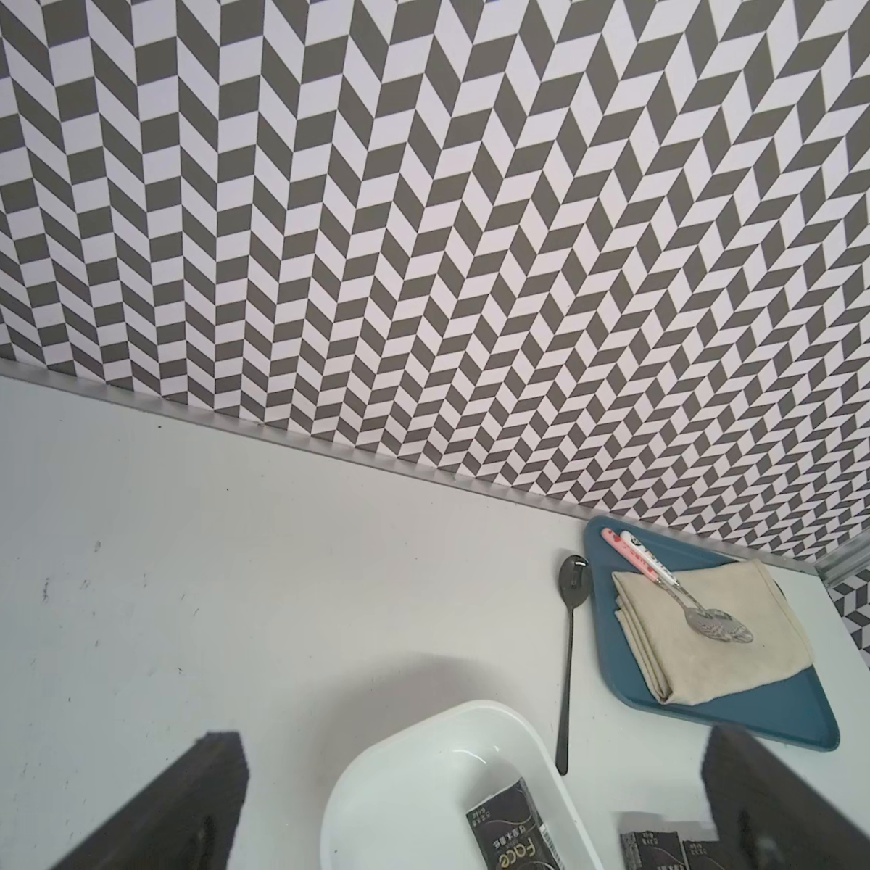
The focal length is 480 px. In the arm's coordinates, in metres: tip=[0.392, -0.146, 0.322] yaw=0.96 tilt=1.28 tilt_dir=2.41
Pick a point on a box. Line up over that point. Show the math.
Box: at (391, 762)
Where the gripper would land: below the image
Error right in the image ≈ 0.073 m
Error up in the image ≈ 0.070 m
Image right, in the arm's axes = (cos(yaw), sin(yaw)) = (cos(0.96), sin(0.96)) = (0.574, 0.819)
Image up, in the arm's axes = (-sin(yaw), cos(yaw)) = (-0.819, 0.574)
Move = error right × image right + error up × image up = 0.073 × (0.574, 0.819) + 0.070 × (-0.819, 0.574) = (-0.015, 0.100) m
New position = tip + move = (0.392, -0.146) + (-0.015, 0.100) = (0.377, -0.046) m
Length of the move = √((-0.015)² + 0.100²) = 0.101 m
Lined up to begin with (within 0.02 m)? 0.101 ≥ 0.02, so no
